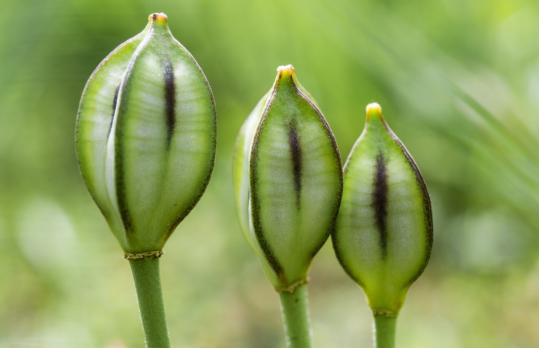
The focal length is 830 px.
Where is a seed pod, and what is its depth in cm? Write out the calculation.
Location: (146, 136)
Endpoints: (140, 251), (155, 13)
Size in pixels = sqrt((155 - 140)^2 + (251 - 13)^2) = 238 px
Real size: about 3.2 cm
Depth = focal length * real size / size in pixels = 830 * 3.2 / 238 = 11.2 cm
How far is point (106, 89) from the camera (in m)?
0.115
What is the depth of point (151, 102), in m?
0.110
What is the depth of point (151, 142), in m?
0.109
